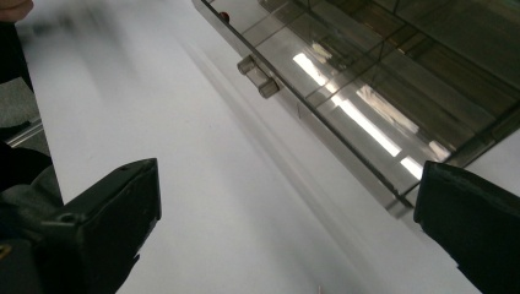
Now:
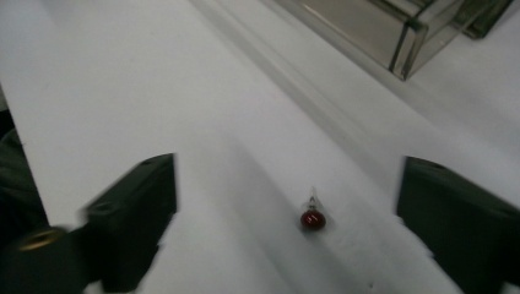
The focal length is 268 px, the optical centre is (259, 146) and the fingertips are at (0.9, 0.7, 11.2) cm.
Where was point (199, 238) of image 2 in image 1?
out of view
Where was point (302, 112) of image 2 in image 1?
[313, 214]
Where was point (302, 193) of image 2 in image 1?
[311, 289]
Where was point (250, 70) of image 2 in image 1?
[271, 169]
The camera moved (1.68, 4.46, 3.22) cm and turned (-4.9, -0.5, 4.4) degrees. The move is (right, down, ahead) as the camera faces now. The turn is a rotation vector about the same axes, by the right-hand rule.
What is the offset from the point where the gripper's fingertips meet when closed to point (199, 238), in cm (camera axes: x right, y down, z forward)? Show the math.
Match in image 1: out of view, so can't triangulate
Depth ≈ 13.6 cm
Right of the camera = (x - centre x) × depth / focal length = (199 - 259) × 13.6 / 268 = -3.0 cm
Down from the camera = (y - centre y) × depth / focal length = (238 - 146) × 13.6 / 268 = 4.7 cm
Offset = (right, down, depth) - fingertips = (-3.0, 4.7, 13.6) - (0.9, 0.7, 11.2) = (-3.9, 4.0, 2.4) cm
Between the fingers? no
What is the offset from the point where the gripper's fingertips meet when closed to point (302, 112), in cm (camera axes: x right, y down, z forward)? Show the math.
Match in image 1: (313, 214)
Lens distortion: small
Without the rotation = (313, 214) rotated by (4.9, 0.5, -4.4) degrees = (319, 186)
Disparity in y = 186 - 112 = 74 px
Pixels from centre = 186 - 146 = 40 px
Depth = (focal length × move down - pixels from centre × move ahead) / disparity = (268 × 4.46 - 40 × 3.22) / 74 = (1195.28 - 128.8) / 74 = 1066.48 / 74 = 14.4 cm
Right of the camera = (x - centre x) × depth / focal length = (302 - 259) × 14.4 / 268 = 2.3 cm
Down from the camera = (y - centre y) × depth / focal length = (112 - 146) × 14.4 / 268 = -1.8 cm
Offset = (right, down, depth) - fingertips = (2.3, -1.8, 14.4) - (0.9, 0.7, 11.2) = (1.4, -2.5, 3.2) cm
Between the fingers? no
